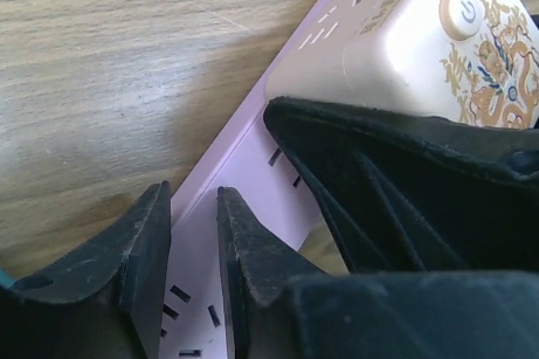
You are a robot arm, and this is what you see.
Euclidean distance to the cream cube socket from fingertips: 3in
